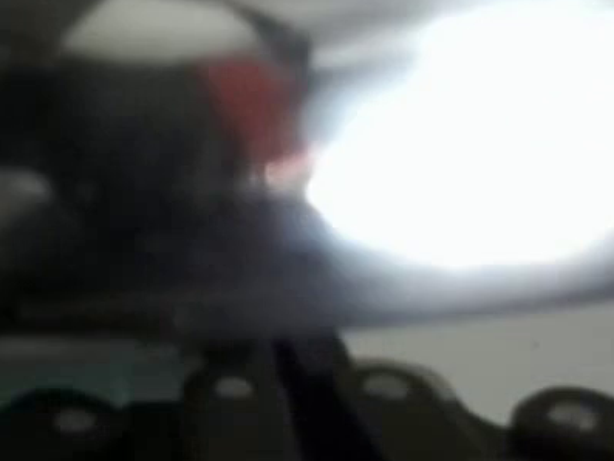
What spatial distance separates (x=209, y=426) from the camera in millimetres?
121

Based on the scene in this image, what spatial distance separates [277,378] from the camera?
5.30 inches

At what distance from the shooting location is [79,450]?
0.369ft

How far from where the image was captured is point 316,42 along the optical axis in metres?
0.078

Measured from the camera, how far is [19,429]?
115mm
